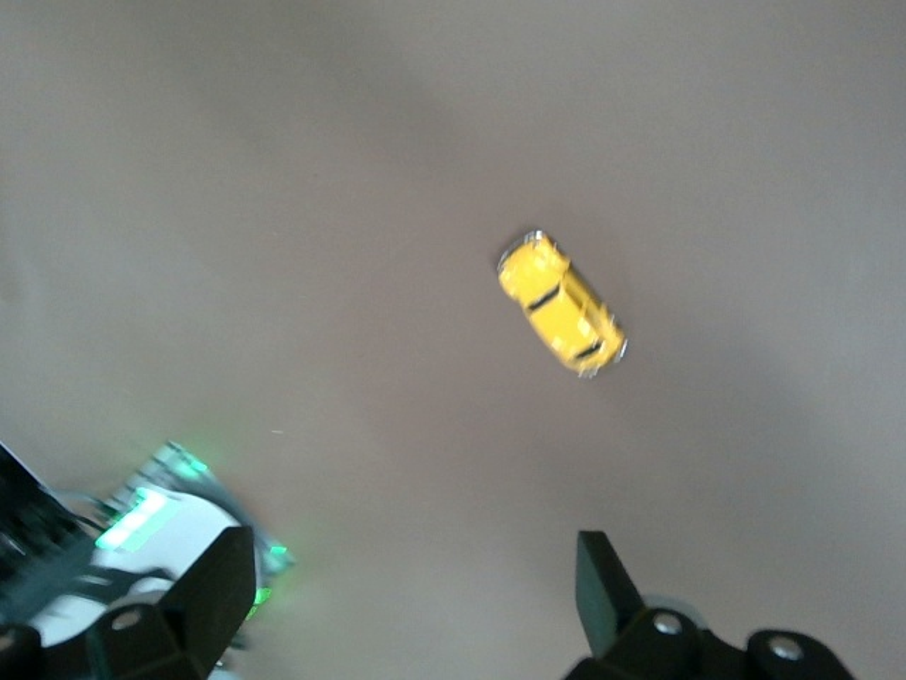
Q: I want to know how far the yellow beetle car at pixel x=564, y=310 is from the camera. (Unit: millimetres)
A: 378
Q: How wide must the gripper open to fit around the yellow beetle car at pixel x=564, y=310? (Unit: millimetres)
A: 49
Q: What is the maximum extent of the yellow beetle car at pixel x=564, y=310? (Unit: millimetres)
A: 110
